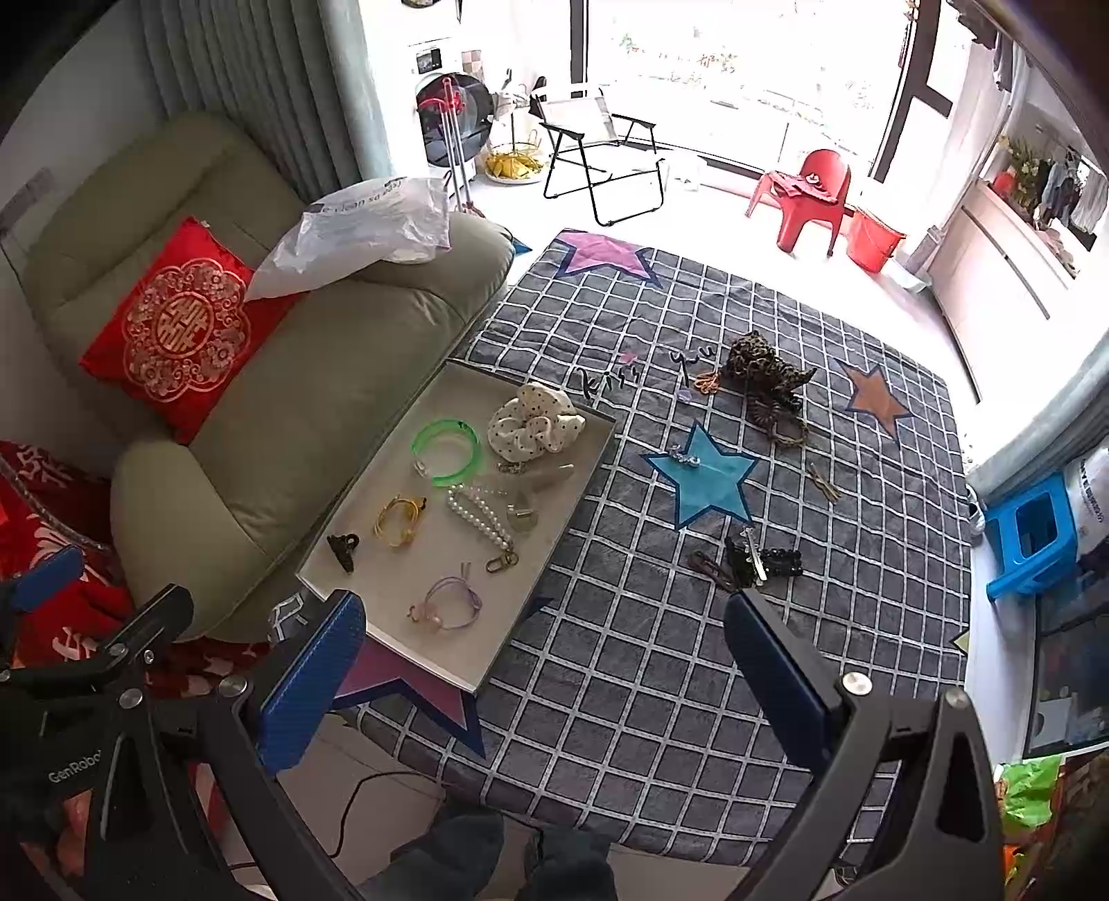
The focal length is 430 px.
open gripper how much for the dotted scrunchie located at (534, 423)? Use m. approximately 0.09 metres
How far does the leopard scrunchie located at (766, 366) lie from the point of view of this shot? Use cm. approximately 46 centimetres
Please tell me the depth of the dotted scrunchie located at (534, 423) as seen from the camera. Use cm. approximately 42 centimetres
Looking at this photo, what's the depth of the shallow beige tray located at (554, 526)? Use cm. approximately 41 centimetres
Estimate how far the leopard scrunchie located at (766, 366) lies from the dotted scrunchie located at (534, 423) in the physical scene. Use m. approximately 0.29 metres
